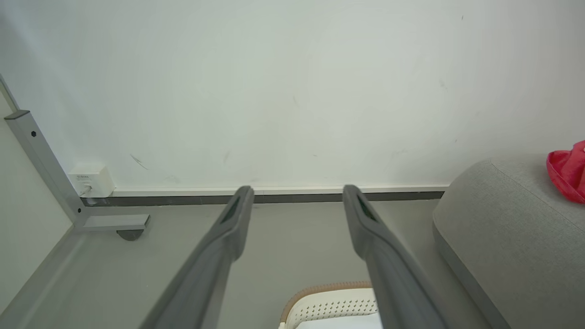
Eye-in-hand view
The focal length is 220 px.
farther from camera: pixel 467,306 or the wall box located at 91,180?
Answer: wall box located at 91,180
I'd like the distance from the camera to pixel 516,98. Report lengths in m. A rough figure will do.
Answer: 0.69
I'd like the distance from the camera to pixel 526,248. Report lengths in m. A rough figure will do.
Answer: 0.40
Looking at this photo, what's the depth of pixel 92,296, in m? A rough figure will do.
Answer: 0.52
